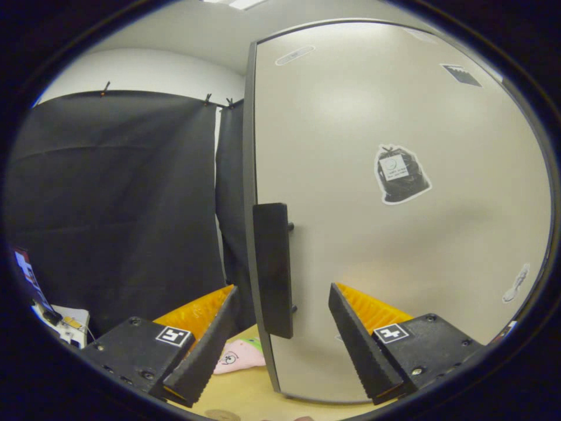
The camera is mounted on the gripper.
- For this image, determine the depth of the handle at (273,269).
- 144 millimeters
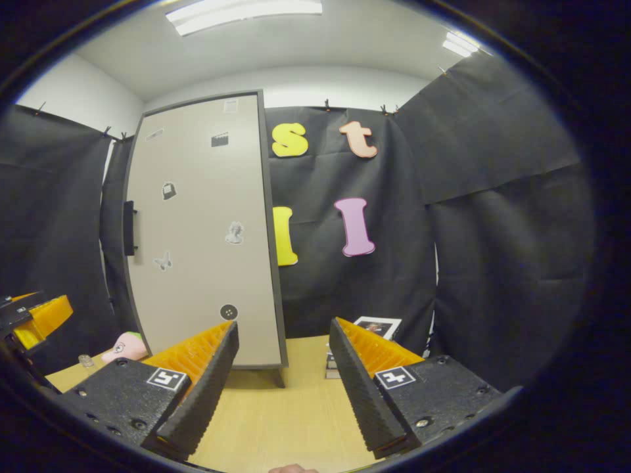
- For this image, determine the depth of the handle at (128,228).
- 319 millimeters
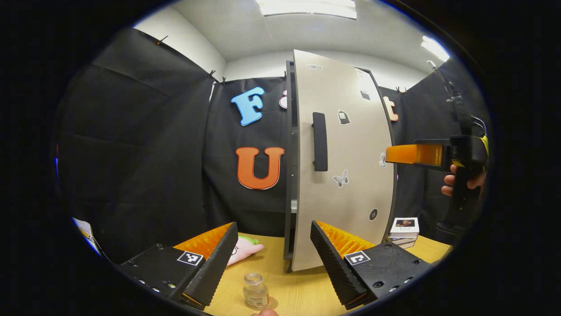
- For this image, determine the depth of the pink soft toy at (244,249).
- 470 millimeters
